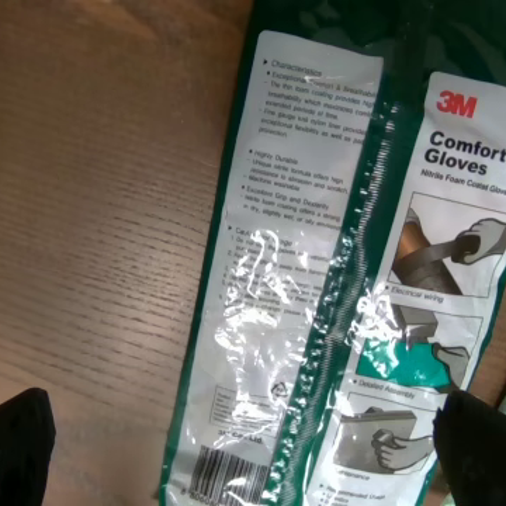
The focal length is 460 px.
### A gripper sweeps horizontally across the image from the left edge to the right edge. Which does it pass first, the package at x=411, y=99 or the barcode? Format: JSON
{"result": "the barcode"}

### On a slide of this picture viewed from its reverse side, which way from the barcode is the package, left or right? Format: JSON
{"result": "left"}

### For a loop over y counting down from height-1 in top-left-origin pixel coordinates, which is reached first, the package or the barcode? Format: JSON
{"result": "the barcode"}

